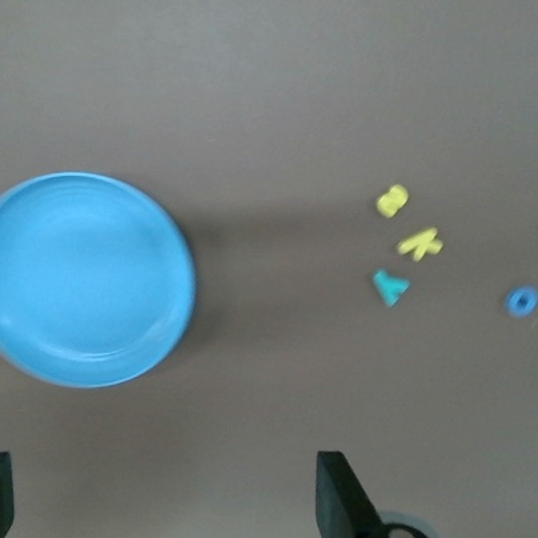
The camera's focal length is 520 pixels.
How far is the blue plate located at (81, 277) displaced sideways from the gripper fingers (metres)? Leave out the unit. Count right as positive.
-0.096
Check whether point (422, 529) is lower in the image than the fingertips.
yes
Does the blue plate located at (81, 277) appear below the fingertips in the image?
no
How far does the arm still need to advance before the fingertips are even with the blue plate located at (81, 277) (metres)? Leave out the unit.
0.308
